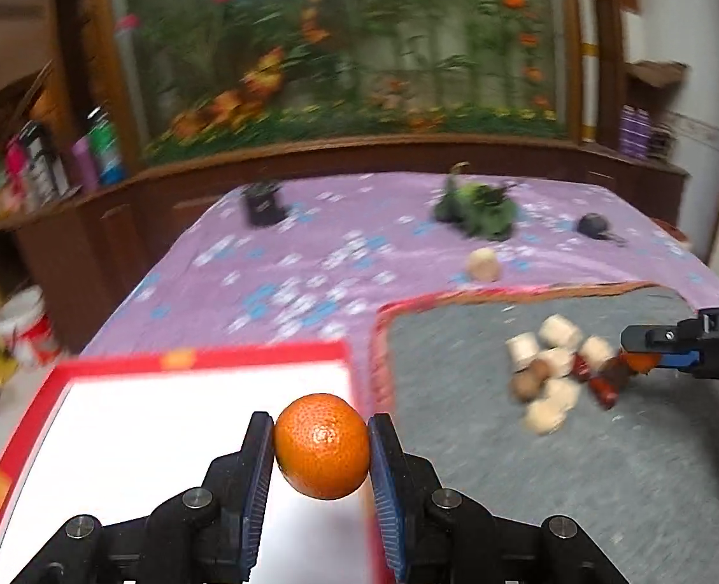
(1) From the camera, how far is pixel (400, 112)? Round it.
Solution: I'd say 140 cm.
(2) Where in the image do you see the grey mat, and how far from the camera (in centimeters)?
Solution: (609, 476), 20 cm
